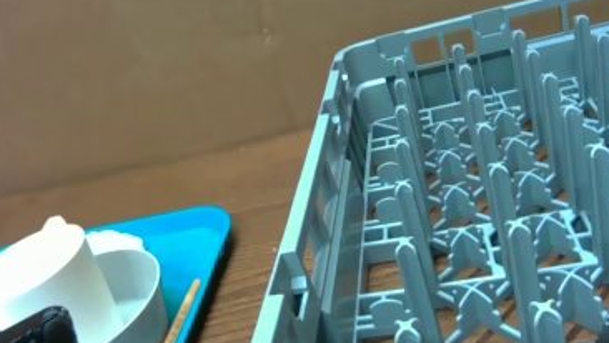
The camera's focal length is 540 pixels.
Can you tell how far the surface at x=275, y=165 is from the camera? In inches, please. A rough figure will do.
23 inches

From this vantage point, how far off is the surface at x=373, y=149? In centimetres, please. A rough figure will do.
52 centimetres

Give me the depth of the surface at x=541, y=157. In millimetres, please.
446 millimetres

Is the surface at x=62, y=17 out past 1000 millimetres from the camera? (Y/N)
N

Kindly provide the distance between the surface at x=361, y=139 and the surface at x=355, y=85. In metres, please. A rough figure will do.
0.06 metres

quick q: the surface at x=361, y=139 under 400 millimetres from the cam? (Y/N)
N

